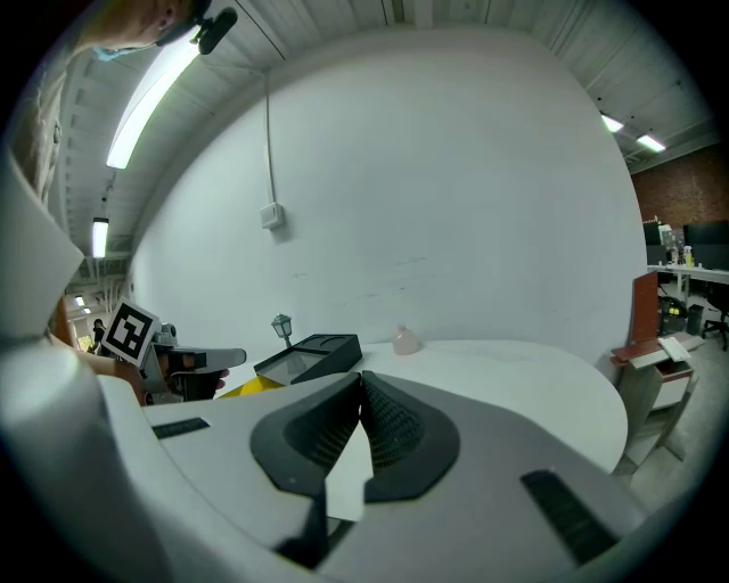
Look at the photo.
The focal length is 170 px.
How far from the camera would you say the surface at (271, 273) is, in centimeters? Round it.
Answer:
Approx. 69 centimeters
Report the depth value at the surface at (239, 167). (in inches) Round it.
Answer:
Approx. 26 inches
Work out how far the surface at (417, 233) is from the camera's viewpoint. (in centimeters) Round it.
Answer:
Approx. 55 centimeters
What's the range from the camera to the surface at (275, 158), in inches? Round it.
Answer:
Approx. 24 inches
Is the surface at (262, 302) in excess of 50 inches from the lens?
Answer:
No
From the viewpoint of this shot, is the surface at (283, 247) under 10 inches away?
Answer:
No
